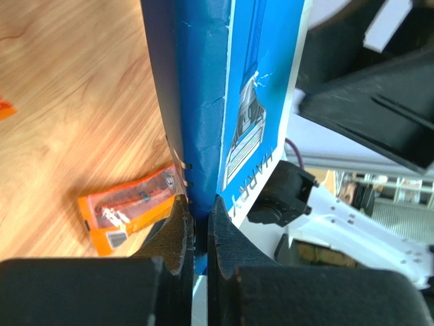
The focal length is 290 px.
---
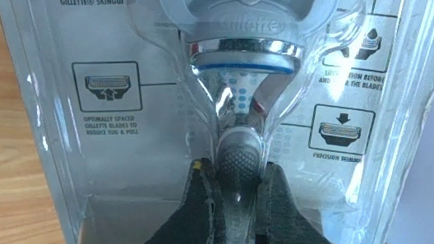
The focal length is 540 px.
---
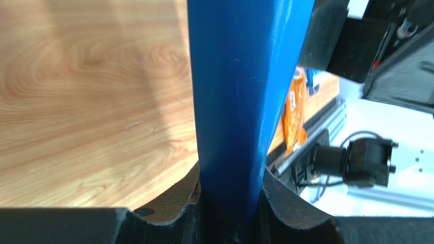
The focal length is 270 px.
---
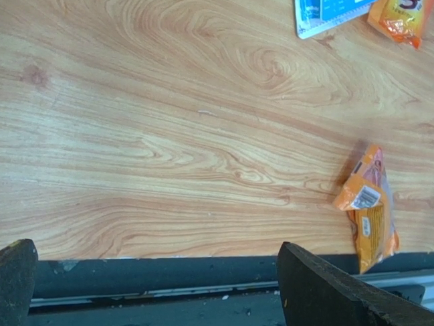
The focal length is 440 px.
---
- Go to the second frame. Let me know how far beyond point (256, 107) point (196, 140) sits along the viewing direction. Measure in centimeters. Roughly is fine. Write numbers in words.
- Two centimetres.
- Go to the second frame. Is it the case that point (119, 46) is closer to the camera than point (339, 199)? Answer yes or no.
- Yes.
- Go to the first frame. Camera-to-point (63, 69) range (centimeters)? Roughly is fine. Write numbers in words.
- Twenty-five centimetres.
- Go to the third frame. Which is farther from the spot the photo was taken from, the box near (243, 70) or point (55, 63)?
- Point (55, 63).
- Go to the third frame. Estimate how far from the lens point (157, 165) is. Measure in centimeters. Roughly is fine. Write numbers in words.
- Twenty-four centimetres.
